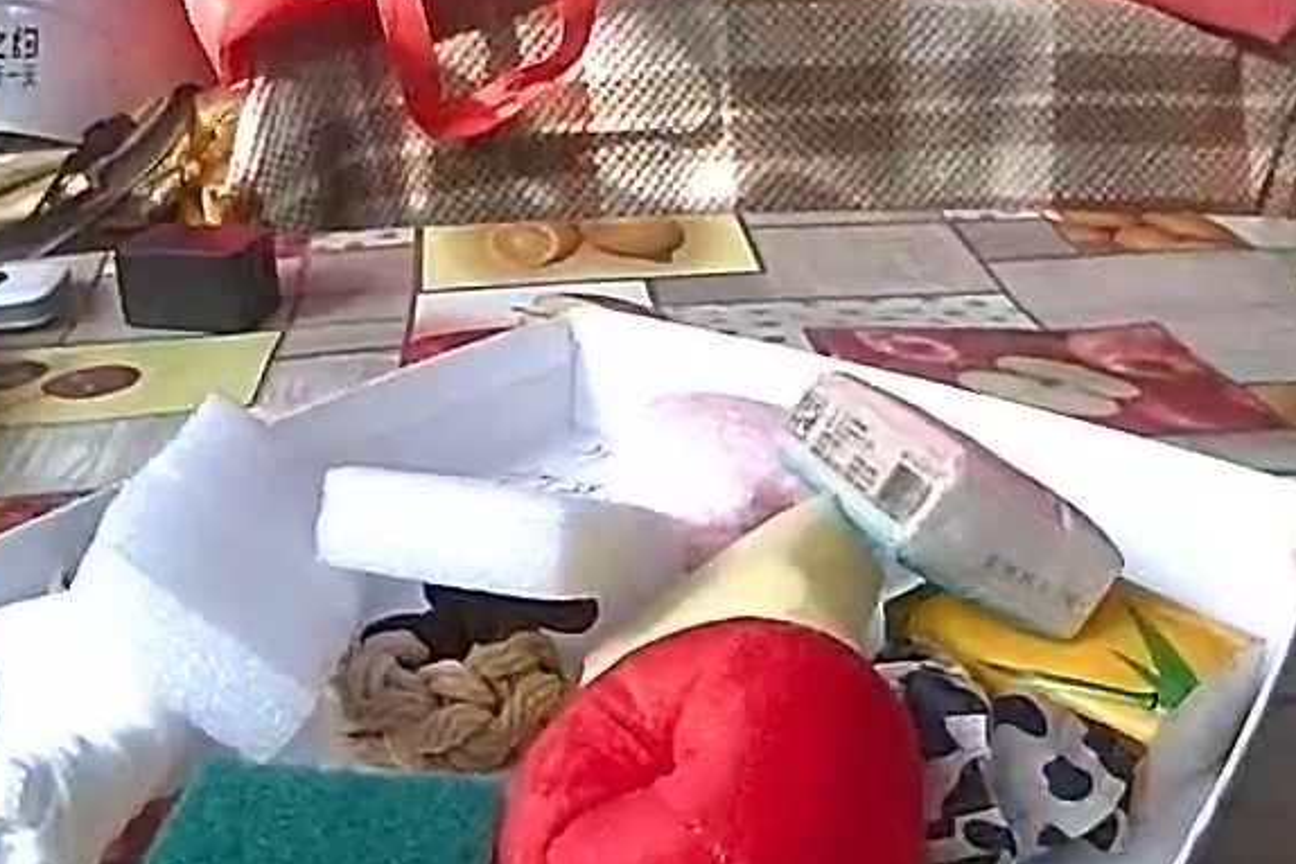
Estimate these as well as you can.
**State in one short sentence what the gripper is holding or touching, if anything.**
No gripper fingers are clearly visible, so nothing can be seen being held.

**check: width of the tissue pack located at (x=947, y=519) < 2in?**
yes

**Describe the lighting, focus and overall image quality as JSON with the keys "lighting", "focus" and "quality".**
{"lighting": "bright, with strong sunlight and overexposed white areas", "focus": "somewhat soft", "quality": "low detail, with smeared textures"}

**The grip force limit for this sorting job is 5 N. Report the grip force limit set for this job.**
5 N

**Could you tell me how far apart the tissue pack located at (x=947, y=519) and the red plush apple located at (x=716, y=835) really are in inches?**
around 3.8in

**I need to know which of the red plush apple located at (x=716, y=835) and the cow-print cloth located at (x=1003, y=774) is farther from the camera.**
the cow-print cloth

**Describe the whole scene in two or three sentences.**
A white open box sits on a table covered with a fruit-patterned cloth. It holds mixed items, including a round red plush-looking object, white foam pieces, a green scouring pad, a braided tan rope-like item, a wrapped pack and black-and-white cow-print fabric. Behind it are a small dark block, a red strap and a woven checked surface.

